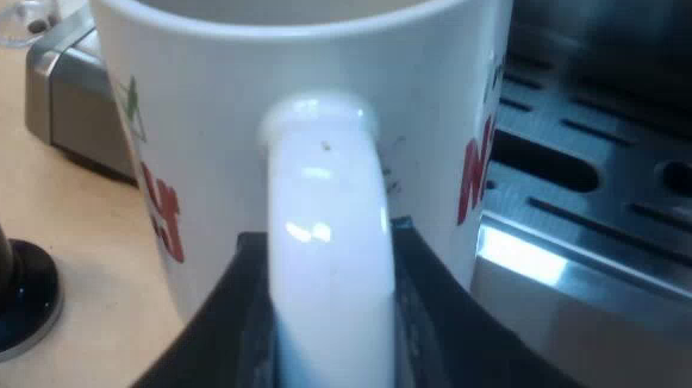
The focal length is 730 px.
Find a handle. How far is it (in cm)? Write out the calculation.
Position in the image: (330, 250)
Endpoints: (269, 244), (389, 238)
Size in the image = sqrt((389 - 269)^2 + (244 - 238)^2) = 120 px
Real size: about 1.5 cm
Distance from the camera = focal length * real size / size in the image = 730 * 1.5 / 120 = 9.1 cm
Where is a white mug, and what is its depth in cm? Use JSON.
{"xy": [301, 10], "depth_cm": 19.2}
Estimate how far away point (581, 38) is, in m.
0.326
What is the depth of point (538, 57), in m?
0.331
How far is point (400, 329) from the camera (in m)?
0.090
